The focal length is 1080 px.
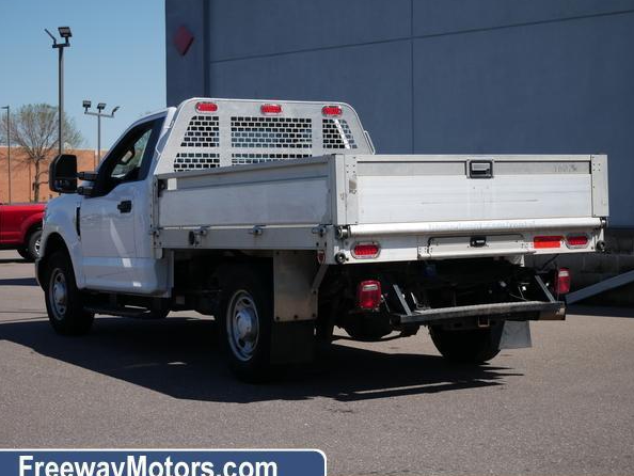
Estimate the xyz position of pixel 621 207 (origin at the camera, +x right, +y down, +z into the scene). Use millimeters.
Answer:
(4526, -452, 16011)

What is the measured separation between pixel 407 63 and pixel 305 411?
11890mm

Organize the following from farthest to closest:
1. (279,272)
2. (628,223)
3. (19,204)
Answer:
1. (19,204)
2. (628,223)
3. (279,272)

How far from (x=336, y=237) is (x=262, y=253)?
131 cm

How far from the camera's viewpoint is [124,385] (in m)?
8.84

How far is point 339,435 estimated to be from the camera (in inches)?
271

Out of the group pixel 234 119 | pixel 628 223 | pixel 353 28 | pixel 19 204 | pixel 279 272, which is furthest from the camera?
pixel 19 204

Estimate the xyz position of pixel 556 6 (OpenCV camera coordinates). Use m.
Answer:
(3.75, -3.62, 16.87)

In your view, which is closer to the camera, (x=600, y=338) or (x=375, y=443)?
(x=375, y=443)

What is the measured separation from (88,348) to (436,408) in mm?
4564

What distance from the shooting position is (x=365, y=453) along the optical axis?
6.43m

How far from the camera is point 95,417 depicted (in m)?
7.52

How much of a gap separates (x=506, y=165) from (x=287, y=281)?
6.36 ft

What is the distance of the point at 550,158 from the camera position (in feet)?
28.5

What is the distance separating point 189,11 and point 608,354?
46.3 ft

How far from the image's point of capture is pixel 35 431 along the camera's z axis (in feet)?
23.2

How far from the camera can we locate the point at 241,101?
10823 mm

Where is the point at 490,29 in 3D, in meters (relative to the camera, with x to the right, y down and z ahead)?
(2.84, -3.42, 17.64)

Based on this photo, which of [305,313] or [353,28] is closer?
[305,313]

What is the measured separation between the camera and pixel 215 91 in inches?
868

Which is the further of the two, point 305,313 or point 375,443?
point 305,313

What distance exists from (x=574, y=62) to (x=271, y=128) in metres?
7.30

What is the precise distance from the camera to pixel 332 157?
24.9 ft
